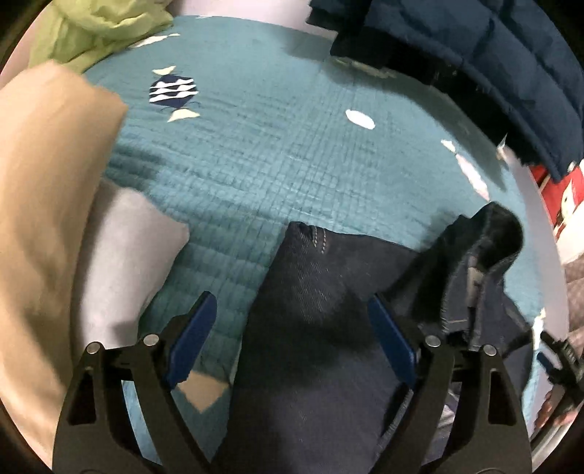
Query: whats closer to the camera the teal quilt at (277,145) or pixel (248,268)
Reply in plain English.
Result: Looks like pixel (248,268).
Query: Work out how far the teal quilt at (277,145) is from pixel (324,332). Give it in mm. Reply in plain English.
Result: I get 170 millimeters.
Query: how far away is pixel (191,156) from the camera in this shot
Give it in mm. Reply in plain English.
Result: Its depth is about 179 millimeters.
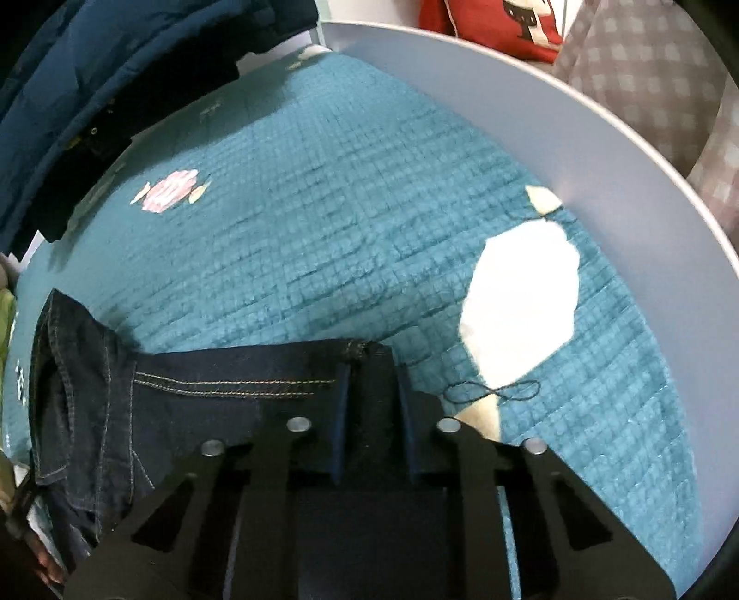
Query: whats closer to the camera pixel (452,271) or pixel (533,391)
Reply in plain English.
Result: Looks like pixel (533,391).
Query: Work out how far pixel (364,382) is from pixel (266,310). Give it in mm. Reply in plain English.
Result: I get 80 millimeters.
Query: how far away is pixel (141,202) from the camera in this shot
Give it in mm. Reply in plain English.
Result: Its depth is about 268 millimeters.
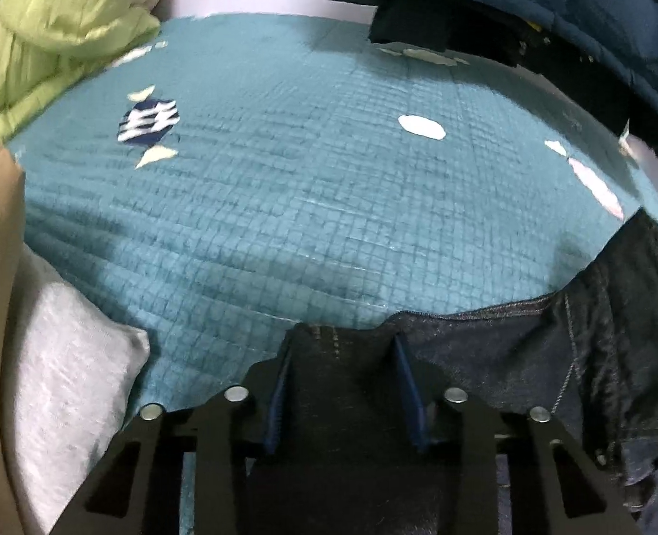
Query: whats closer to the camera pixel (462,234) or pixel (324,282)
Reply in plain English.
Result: Looks like pixel (324,282).
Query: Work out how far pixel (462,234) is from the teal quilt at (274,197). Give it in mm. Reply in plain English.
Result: I get 118 millimeters.
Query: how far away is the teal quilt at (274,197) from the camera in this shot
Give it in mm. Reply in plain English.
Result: Its depth is about 168 millimeters.
